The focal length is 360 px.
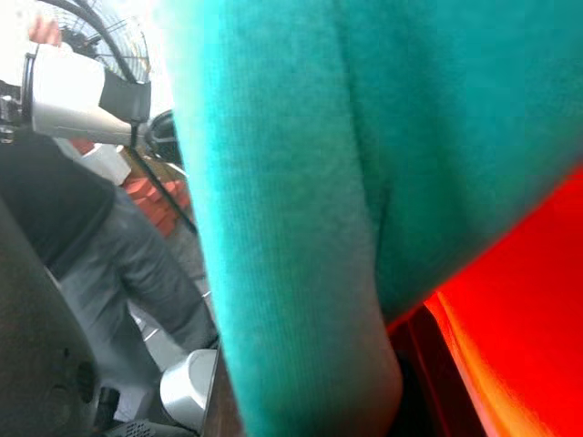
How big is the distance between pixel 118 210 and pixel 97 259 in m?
0.110

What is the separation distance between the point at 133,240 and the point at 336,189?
81.3 centimetres

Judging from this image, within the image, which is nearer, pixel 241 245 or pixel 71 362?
pixel 241 245

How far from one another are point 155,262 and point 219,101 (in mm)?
860

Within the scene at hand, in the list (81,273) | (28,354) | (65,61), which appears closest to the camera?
(28,354)

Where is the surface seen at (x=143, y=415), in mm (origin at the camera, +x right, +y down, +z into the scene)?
(-158, 217, 391)

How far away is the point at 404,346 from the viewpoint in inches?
2.61

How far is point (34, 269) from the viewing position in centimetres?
20.2

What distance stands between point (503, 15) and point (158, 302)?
3.064 ft

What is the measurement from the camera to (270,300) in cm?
5.0

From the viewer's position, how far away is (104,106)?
293mm

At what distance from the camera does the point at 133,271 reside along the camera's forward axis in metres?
0.799

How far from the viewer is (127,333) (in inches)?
30.28

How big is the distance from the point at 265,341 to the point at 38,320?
195mm

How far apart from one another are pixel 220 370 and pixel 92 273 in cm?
75.1

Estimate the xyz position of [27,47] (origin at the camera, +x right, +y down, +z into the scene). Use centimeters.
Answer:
(-19.9, -13.1, 27.3)

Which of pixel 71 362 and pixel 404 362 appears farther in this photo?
pixel 71 362

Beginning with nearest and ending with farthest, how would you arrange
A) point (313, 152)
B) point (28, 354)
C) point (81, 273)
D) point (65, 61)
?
point (313, 152), point (28, 354), point (65, 61), point (81, 273)

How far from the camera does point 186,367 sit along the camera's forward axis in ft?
1.317

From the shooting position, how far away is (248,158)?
48mm

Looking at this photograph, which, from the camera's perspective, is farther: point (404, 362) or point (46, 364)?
point (46, 364)

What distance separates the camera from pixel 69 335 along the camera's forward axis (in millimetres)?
211

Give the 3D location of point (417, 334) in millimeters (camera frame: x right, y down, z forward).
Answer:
(25, 22, 67)
